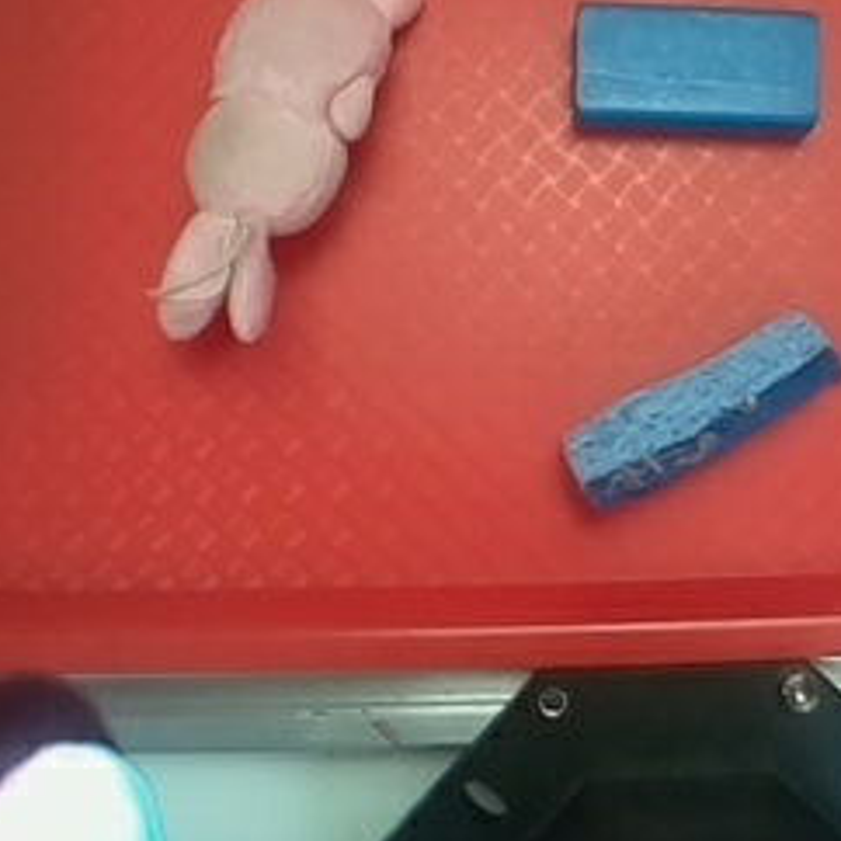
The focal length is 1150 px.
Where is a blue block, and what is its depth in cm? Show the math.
Position in the image: (696, 67)
Endpoints: (573, 66), (820, 75)
Size in the image = sqrt((820 - 573)^2 + (75 - 66)^2) = 247 px
True size: about 6.4 cm
Distance from the camera = focal length * true size / size in the image = 1150 * 6.4 / 247 = 29.8 cm
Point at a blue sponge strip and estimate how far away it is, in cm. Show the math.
Position in the image: (703, 404)
Endpoints: (574, 480), (832, 344)
Size in the image = sqrt((832 - 574)^2 + (480 - 344)^2) = 292 px
True size: about 7.3 cm
Distance from the camera = focal length * true size / size in the image = 1150 * 7.3 / 292 = 28.8 cm
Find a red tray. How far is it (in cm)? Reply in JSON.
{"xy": [571, 616], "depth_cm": 27.8}
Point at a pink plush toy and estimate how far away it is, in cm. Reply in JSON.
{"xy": [279, 133], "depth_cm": 28.0}
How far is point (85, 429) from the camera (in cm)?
29.5
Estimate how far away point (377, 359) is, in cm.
29.8
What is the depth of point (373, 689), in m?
0.294
